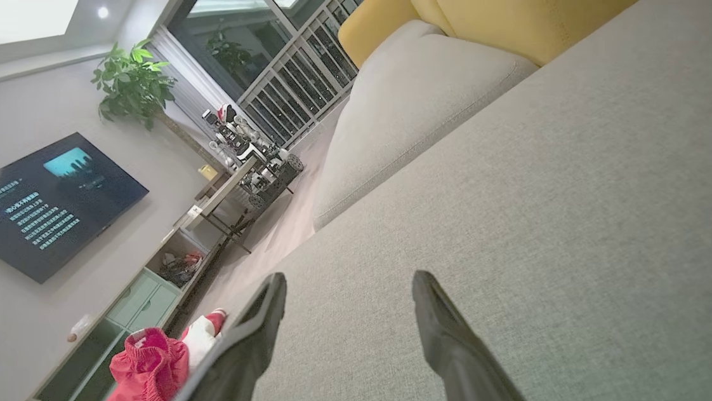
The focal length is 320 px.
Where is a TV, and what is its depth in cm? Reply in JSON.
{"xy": [39, 203], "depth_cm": 210.7}
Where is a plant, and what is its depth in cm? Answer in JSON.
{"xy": [133, 83], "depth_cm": 314.2}
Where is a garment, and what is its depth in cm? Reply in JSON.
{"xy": [139, 375], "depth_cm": 42.5}
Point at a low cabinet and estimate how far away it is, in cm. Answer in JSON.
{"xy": [127, 312], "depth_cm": 197.7}
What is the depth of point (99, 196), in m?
2.448
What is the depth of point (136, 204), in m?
2.695
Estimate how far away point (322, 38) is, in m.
3.415
